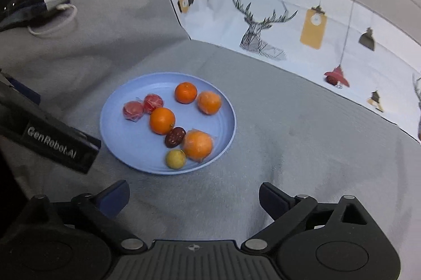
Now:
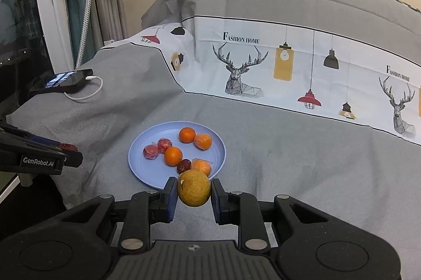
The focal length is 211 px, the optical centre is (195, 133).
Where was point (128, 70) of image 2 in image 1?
[119, 2]
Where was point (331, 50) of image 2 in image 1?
[369, 28]
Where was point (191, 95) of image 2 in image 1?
[197, 43]
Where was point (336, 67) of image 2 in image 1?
[372, 49]
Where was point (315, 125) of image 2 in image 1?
[342, 108]
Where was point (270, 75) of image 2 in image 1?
[296, 38]
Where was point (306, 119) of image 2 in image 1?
[332, 99]
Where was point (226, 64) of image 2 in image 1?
[245, 16]
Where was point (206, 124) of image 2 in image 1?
[212, 82]
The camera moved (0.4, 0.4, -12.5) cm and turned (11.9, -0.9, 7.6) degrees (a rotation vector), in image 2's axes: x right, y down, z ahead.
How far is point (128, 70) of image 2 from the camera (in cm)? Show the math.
Match in image 1: (119, 2)
Lens distortion: too large to triangulate
Estimated depth ~ 47.8 cm
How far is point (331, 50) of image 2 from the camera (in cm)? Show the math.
Match in image 1: (369, 28)
Lens distortion: too large to triangulate
Estimated depth ~ 56.0 cm
